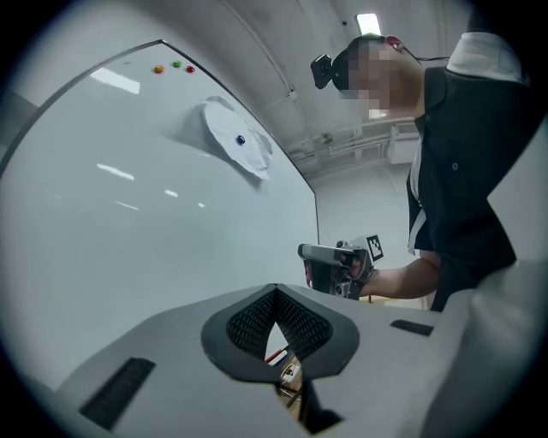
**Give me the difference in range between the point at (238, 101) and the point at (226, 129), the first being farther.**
about 3.1 inches

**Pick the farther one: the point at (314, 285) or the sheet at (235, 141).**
the sheet at (235, 141)

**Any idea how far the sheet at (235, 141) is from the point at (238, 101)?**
about 9.7 inches

